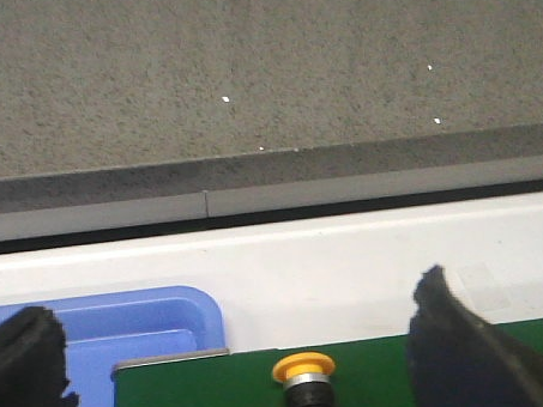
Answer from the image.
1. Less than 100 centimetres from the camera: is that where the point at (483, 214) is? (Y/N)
Y.
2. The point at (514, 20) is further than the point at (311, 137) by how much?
Roughly 13.6 centimetres.
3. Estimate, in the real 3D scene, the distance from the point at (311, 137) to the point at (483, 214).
Roughly 19.8 centimetres.
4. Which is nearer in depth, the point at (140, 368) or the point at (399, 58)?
The point at (140, 368).
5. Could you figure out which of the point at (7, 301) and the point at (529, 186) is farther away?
The point at (529, 186).
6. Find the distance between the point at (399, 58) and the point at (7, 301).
Roughly 44.5 centimetres.
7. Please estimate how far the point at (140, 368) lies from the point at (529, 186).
Roughly 42.9 centimetres.
